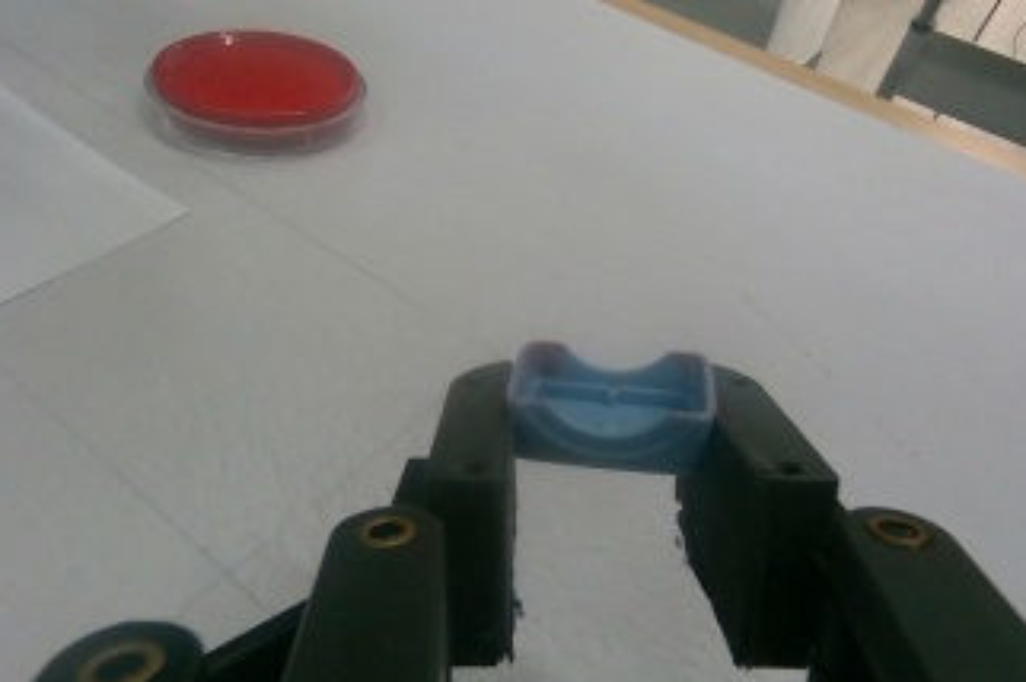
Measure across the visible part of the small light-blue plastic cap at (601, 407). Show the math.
Physical span ≈ 2.8 cm
Edge pixels: (503, 401), (716, 416)
Span in the image = √((716 − 503)² + (416 − 401)²) = 214 px
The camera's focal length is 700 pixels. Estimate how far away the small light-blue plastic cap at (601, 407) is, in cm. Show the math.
Depth = focal length × physical span ÷ span in the image = 700 × 2.8 ÷ 214 = 9.2 cm
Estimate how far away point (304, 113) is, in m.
0.250
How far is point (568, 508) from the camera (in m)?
0.169
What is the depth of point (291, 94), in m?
0.261
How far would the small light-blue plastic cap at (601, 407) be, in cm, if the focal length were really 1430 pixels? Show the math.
Depth = focal length × physical span ÷ span in the image = 1430 × 2.8 ÷ 214 = 18.7 cm
